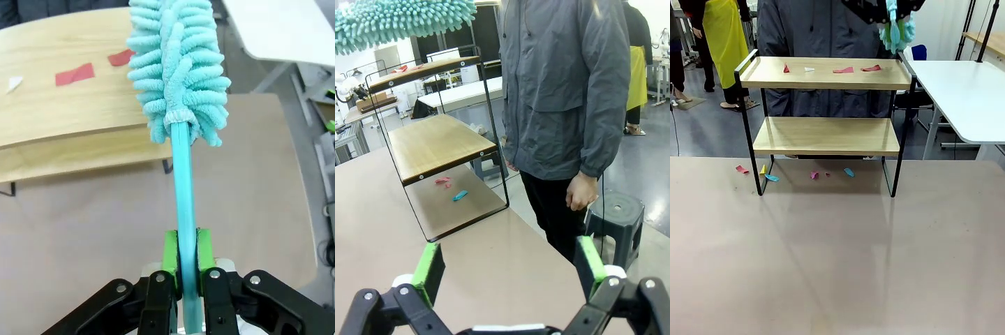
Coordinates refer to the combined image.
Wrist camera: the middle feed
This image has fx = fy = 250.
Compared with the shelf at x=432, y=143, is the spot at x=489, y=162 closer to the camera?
Nope
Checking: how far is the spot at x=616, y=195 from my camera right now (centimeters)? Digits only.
122.9
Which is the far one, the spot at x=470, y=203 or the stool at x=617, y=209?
stool at x=617, y=209
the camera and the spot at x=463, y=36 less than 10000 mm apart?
Yep
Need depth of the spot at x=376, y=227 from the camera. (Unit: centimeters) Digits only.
59.1
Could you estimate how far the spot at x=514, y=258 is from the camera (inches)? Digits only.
17.6
